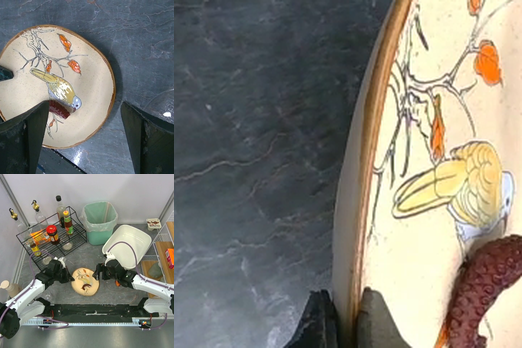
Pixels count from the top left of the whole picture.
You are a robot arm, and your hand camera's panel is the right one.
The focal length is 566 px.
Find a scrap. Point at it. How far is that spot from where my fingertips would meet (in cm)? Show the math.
Where the fingertips would meet: pixel (349, 305), depth ≈ 14.9 cm
Scrap: pixel (489, 292), depth ≈ 20.8 cm
Ahead = object depth - fingertip depth = 20.8 - 14.9 = 5.9 cm
Right of the fingertips ≈ 5.1 cm
Down from the fingertips ≈ 0.3 cm
Total distance = √(ahead² + right² + down²) = √(5.9² + 5.1² + 0.3²) = 7.8 cm
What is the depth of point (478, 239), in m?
0.218
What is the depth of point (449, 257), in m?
0.201
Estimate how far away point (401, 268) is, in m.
0.176
